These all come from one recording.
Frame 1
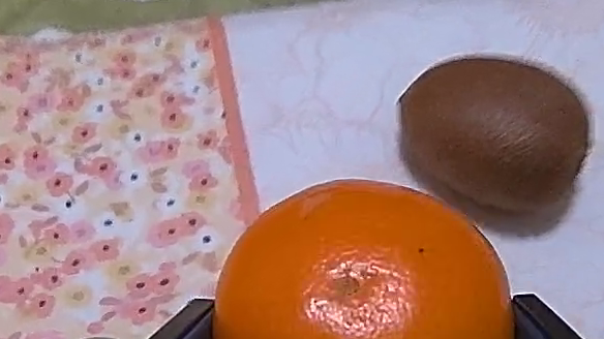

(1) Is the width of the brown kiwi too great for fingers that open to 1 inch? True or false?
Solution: True.
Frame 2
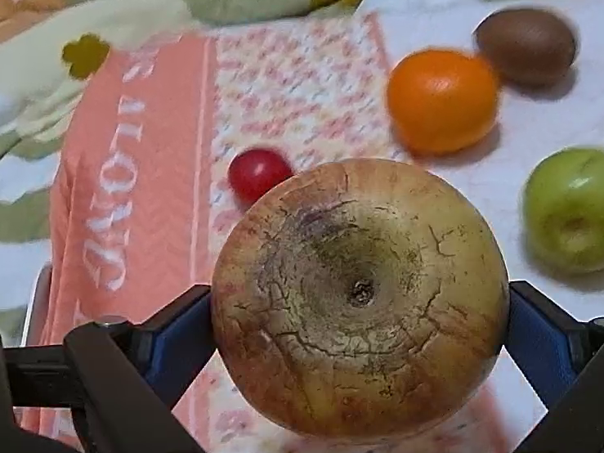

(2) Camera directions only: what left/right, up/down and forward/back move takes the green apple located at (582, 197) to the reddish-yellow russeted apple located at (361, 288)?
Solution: Left 3.4 inches / down 0.4 inches / back 4.1 inches.
